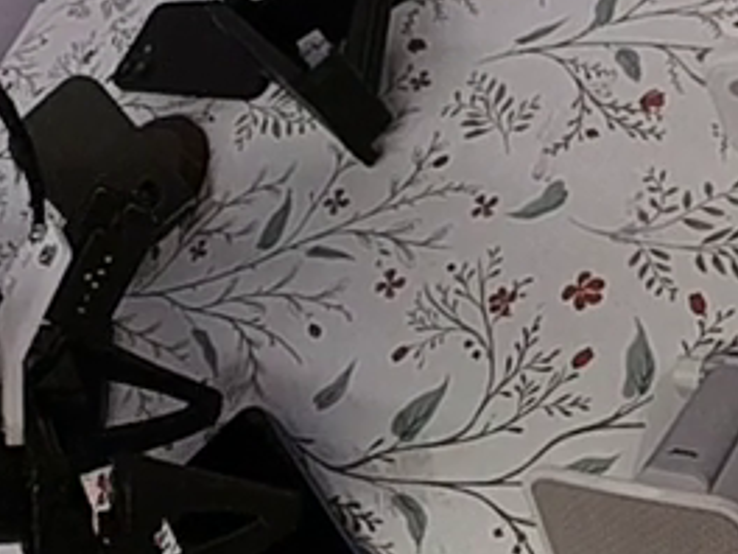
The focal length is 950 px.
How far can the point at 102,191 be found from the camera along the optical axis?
31.9 centimetres

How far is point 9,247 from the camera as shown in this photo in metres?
0.609

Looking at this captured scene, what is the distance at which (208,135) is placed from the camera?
549mm

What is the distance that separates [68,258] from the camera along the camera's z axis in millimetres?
317

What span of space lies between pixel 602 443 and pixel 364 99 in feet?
0.651

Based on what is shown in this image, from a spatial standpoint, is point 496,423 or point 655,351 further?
point 496,423

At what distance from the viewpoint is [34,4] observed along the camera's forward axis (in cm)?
84.7

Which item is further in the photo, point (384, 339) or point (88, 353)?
point (384, 339)

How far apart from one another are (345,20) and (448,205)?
140mm

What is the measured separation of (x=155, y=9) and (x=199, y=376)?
297 millimetres

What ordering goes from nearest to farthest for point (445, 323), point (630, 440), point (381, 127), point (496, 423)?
point (630, 440)
point (496, 423)
point (445, 323)
point (381, 127)

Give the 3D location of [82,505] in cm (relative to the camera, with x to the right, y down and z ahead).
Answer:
(-10.1, 8.0, 31.8)

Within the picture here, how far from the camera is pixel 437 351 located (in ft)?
1.312

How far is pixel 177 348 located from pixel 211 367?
29mm

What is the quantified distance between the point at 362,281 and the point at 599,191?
0.117 metres

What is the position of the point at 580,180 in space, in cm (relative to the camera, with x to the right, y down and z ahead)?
(9.1, -4.1, 40.1)

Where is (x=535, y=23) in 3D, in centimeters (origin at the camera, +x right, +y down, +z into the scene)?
(8.2, -12.6, 45.7)

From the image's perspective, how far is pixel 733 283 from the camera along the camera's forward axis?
0.342 metres

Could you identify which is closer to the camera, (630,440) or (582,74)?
(630,440)

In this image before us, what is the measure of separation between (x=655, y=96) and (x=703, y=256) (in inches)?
3.35

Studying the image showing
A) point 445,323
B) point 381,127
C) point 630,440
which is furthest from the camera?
point 381,127

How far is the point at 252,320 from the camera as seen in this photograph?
46.3 cm

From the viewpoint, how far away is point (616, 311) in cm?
36.4
